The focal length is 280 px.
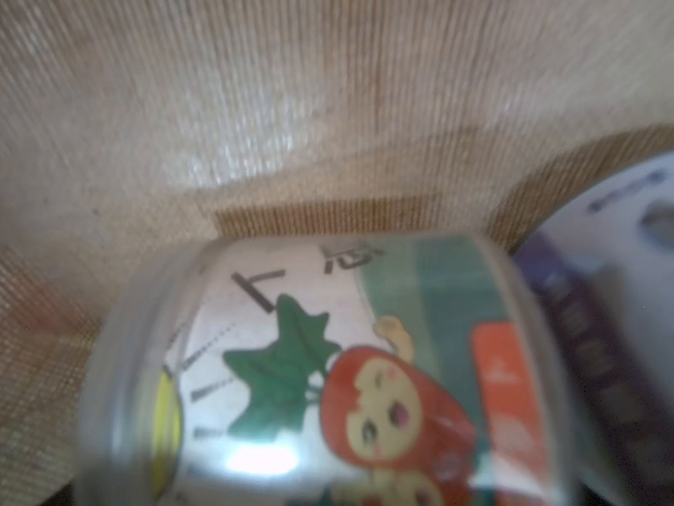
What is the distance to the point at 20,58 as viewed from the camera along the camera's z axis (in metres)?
0.060

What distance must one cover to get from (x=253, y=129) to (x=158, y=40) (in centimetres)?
2.6

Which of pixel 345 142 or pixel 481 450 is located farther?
pixel 345 142

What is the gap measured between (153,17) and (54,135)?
0.130 feet

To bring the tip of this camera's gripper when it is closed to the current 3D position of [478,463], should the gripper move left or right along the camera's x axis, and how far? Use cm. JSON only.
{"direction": "right", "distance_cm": 3.1}

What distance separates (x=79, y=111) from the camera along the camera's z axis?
0.220 feet

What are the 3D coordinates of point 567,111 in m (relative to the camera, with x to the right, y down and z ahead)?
(0.060, -0.034, 0.076)

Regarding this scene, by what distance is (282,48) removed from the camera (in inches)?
2.51

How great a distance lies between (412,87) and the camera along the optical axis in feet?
0.231

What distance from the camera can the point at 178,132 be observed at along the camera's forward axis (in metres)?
0.071

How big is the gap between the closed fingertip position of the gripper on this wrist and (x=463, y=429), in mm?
50

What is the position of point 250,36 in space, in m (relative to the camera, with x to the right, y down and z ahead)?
(-0.019, -0.045, 0.062)

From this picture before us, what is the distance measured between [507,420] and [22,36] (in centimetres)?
12.9

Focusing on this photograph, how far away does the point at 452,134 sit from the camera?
7.9 cm

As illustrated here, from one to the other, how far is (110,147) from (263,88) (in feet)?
0.145

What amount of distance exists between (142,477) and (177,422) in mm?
11

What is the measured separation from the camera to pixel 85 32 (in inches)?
2.34

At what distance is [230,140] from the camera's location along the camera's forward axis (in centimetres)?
7.3

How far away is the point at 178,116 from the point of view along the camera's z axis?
6.9cm

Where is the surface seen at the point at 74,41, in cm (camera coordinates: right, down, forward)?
(-5.9, -4.4, 6.0)

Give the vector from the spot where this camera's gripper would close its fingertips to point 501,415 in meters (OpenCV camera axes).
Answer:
(0.037, -0.019, -0.036)
